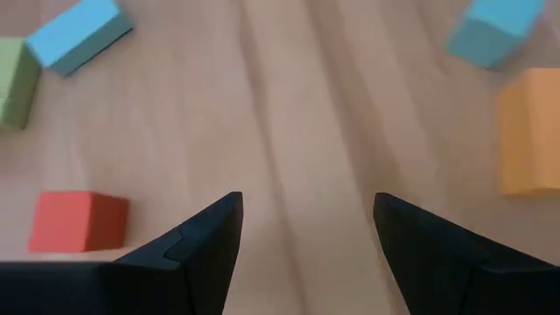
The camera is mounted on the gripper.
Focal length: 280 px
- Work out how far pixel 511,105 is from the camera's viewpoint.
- 14.9 centimetres
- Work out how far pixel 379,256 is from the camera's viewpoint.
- 14.9 centimetres
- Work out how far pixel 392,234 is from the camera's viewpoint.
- 9.2 centimetres
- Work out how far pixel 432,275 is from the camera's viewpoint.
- 7.2 centimetres
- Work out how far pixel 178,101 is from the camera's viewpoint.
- 18.1 centimetres
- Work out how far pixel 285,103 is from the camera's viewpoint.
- 17.5 centimetres
